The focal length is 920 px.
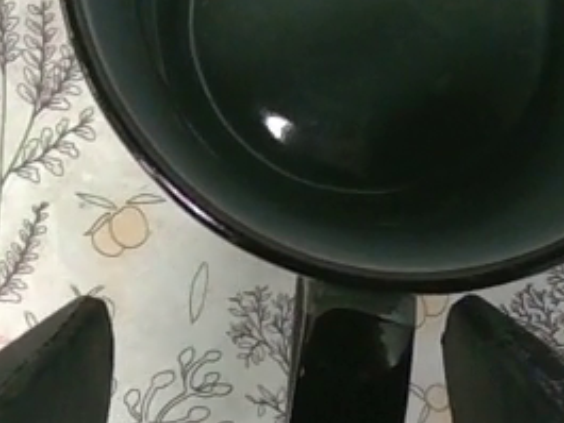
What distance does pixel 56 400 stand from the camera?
0.379 feet

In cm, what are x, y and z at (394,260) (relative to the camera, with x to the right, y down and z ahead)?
(1.4, 0.6, 11.5)

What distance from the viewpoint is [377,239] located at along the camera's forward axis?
12.9 cm

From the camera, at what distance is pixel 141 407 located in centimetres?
21.3

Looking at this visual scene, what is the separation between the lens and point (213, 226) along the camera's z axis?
113mm

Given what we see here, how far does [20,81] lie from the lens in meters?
0.208

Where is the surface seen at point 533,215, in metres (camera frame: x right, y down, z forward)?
(0.034, 0.001, 0.126)

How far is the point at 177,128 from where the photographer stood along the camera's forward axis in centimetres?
11.7

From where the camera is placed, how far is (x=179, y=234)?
0.211 m

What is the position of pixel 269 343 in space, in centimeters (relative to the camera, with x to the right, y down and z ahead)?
(-0.3, 3.0, 21.3)

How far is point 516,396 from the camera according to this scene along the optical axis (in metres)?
0.105

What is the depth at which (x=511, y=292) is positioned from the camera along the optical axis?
0.694 feet

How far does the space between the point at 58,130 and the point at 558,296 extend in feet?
0.396

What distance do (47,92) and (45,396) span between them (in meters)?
0.112

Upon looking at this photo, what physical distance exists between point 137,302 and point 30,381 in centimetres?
10.7

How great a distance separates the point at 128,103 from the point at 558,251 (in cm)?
5.6

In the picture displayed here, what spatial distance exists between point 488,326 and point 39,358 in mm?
59
